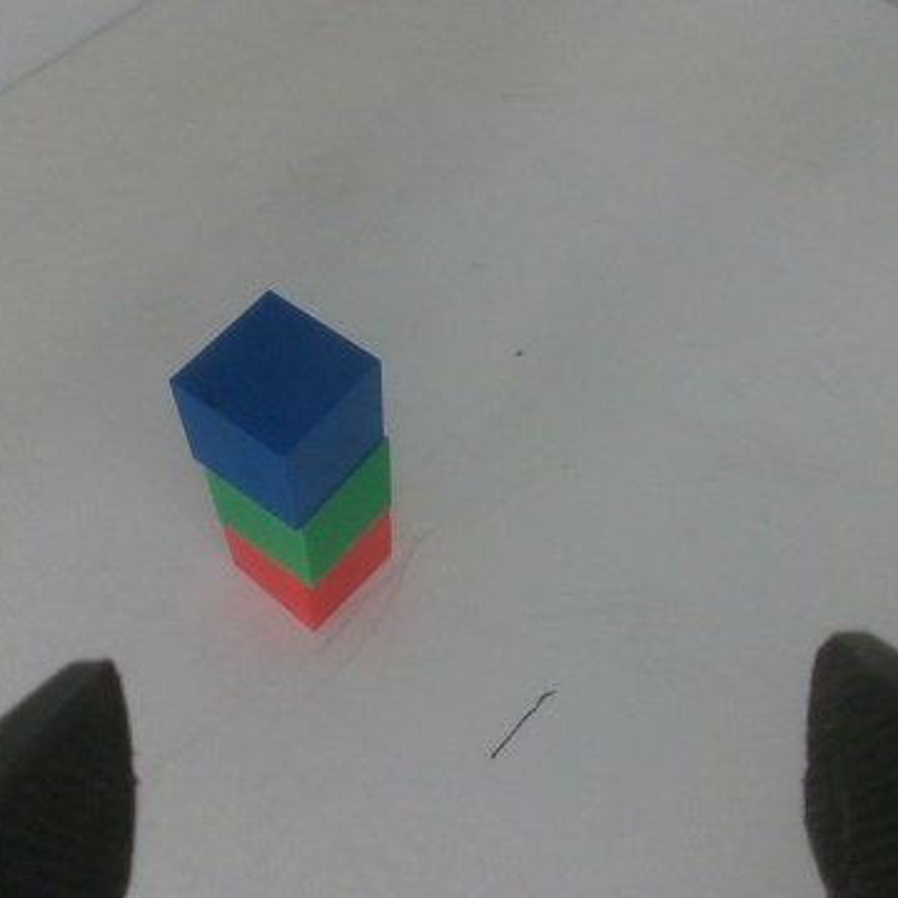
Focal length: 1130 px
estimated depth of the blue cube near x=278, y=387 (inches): 15
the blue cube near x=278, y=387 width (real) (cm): 7
